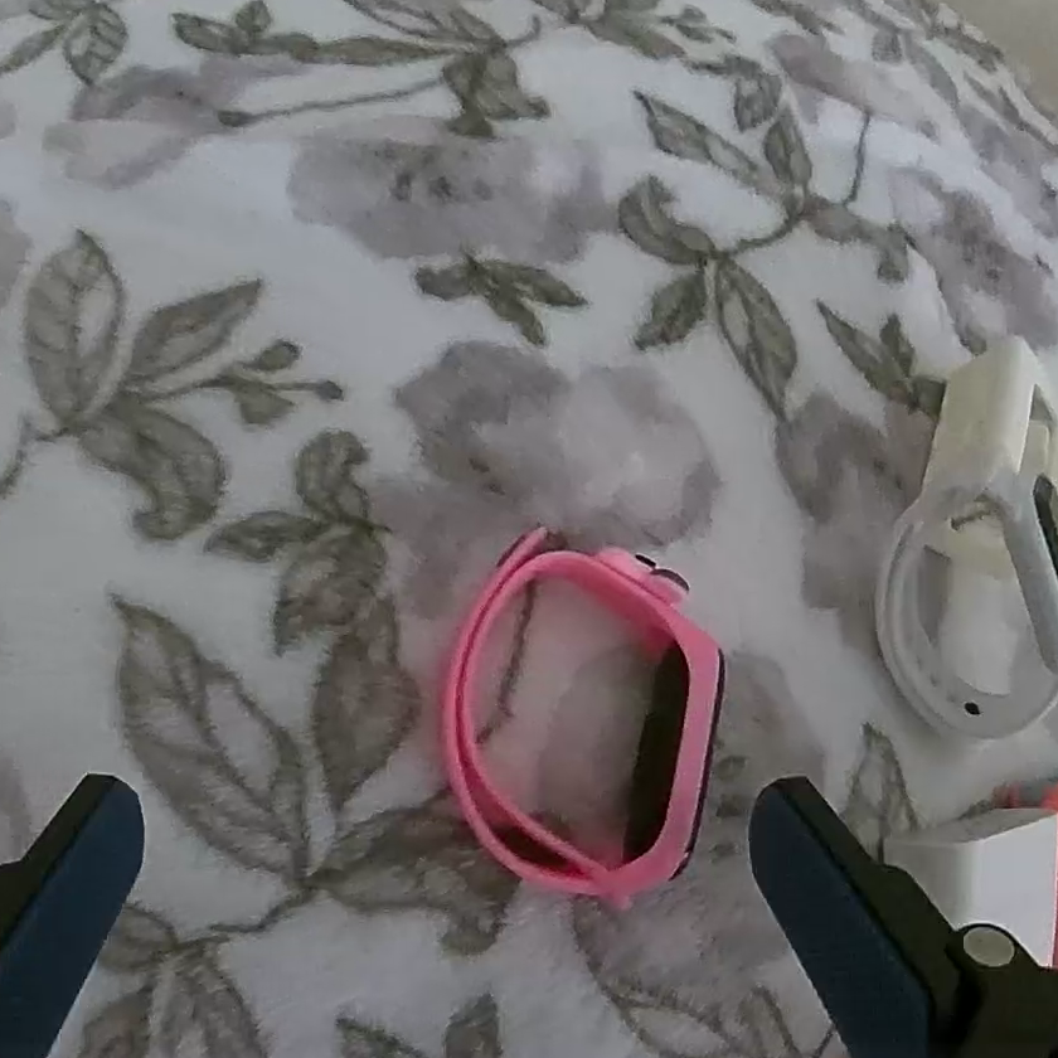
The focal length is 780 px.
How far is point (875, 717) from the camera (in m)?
0.152
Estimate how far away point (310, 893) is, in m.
0.133
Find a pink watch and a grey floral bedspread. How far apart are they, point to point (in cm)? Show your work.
Pink watch: at (671, 763), depth ≈ 13.0 cm
Grey floral bedspread: at (49, 326), depth ≈ 15.4 cm
Gap across the image ≈ 15.7 cm
Depth gap = 15.4 - 13.0 = 2.4 cm
Total distance = √(gap across the image² + depth gap²) = √(15.7² + 2.4²) = 15.9 cm
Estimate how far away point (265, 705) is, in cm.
14.0
